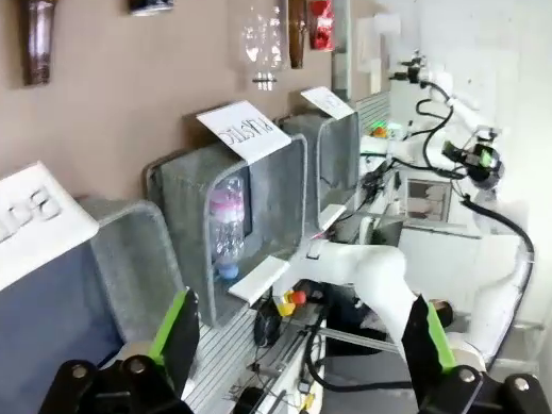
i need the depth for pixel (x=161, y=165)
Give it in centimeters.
It's about 43.5 cm away.

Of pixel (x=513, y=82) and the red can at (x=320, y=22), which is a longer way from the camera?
Pixel (x=513, y=82) is farther.

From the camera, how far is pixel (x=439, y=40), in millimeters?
Maybe 2361 mm.

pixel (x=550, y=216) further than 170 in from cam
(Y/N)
N.

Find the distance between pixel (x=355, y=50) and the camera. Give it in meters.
It's roughly 1.564 m from the lens.

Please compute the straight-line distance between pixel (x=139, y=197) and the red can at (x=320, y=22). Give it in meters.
The distance is about 0.592 m.

